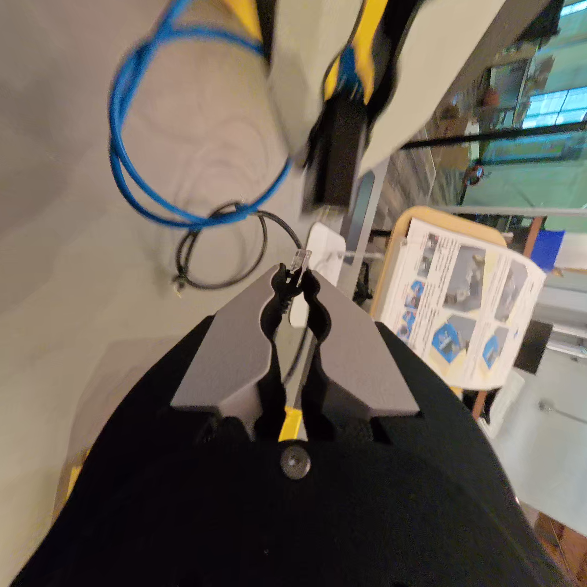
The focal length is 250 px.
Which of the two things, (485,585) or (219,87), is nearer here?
(485,585)

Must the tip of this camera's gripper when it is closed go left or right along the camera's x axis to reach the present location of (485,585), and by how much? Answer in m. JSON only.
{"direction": "right", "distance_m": 0.028}

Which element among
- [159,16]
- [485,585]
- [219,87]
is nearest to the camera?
[485,585]

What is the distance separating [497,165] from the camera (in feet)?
15.536

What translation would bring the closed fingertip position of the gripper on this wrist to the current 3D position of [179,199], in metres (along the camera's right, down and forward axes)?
(-0.133, -0.095, 0.134)

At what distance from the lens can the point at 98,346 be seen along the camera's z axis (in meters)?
0.257

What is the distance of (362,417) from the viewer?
0.063 m

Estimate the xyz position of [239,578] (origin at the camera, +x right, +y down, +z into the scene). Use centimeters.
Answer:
(-0.8, 4.3, 3.7)

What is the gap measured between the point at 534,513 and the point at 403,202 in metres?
6.886

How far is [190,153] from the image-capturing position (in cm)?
28.4

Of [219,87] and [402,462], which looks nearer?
[402,462]

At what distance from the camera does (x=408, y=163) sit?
9.367ft

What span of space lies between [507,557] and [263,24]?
0.150 m

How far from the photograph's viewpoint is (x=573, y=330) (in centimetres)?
313.3

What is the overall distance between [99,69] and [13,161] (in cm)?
10.5

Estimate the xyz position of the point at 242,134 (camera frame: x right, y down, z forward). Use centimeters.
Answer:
(-6.9, -21.3, 33.2)

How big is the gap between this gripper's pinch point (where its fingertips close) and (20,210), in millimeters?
225

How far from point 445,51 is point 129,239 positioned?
28.3cm

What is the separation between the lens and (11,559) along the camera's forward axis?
0.240m

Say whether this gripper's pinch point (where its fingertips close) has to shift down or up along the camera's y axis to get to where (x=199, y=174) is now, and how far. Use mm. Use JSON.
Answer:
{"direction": "up", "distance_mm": 129}

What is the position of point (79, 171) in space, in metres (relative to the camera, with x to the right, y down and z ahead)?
(-0.187, -0.107, 0.215)

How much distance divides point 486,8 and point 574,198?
5.761 metres

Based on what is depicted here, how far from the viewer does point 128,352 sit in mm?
282

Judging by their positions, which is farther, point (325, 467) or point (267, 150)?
point (267, 150)

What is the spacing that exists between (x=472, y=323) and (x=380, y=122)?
49.5 cm

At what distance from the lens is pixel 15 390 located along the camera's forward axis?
215 millimetres

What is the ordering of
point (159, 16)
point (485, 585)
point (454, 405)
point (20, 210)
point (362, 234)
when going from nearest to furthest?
point (485, 585) < point (454, 405) < point (20, 210) < point (159, 16) < point (362, 234)
